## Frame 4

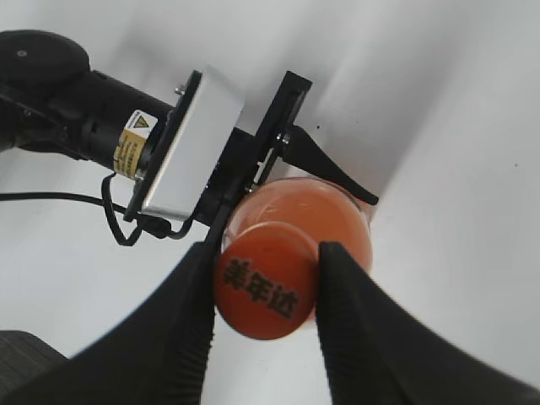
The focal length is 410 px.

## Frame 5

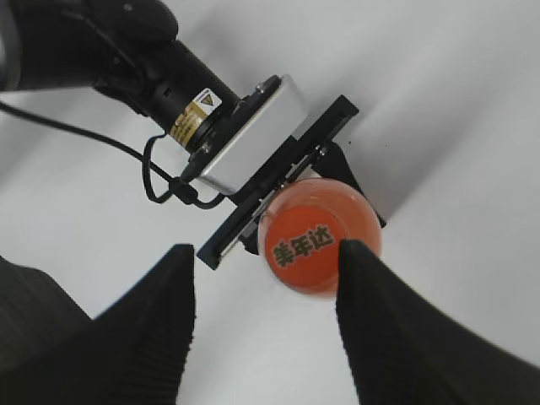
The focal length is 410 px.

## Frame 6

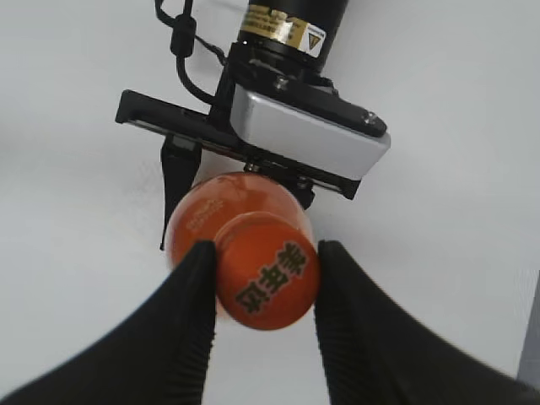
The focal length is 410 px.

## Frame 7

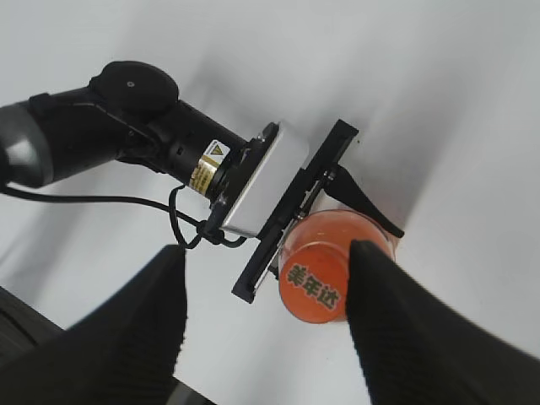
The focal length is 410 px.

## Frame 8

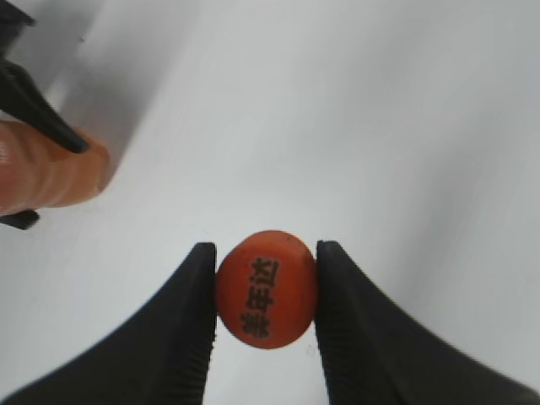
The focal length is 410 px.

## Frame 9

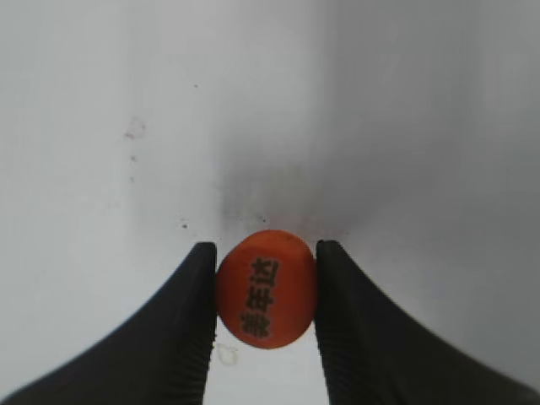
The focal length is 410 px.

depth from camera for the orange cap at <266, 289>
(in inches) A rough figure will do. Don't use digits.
Four inches
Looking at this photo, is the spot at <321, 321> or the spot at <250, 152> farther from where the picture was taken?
The spot at <250, 152>
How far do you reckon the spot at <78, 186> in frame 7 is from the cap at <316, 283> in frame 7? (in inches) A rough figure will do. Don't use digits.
Seventeen inches
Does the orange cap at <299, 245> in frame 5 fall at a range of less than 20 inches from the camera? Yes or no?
Yes
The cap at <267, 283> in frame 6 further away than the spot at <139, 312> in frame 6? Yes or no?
Yes
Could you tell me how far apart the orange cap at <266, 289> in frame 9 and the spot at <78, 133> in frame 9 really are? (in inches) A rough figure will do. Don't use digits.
Three inches
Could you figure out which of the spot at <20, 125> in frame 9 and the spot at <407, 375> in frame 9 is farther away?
The spot at <20, 125> in frame 9
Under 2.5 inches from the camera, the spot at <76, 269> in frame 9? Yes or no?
No
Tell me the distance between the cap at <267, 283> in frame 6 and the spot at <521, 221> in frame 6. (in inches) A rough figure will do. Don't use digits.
Eighteen inches
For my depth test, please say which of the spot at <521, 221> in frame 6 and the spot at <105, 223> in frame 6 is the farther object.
The spot at <521, 221> in frame 6
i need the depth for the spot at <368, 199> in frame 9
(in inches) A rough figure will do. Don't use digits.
Five inches
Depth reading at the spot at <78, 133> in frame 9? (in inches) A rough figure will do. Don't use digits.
Five inches
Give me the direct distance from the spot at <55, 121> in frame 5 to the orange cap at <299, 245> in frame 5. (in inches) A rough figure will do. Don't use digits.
Seventeen inches
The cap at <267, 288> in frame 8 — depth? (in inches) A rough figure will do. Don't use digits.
Four inches
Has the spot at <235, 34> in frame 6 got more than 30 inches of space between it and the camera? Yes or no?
No
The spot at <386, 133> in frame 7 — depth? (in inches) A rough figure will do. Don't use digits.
Seventeen inches
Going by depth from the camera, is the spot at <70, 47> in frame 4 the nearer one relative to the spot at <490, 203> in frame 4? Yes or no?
Yes
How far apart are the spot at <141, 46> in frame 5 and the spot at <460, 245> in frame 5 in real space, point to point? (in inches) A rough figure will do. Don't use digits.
Twelve inches
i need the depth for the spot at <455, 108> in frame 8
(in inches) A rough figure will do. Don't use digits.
Twelve inches
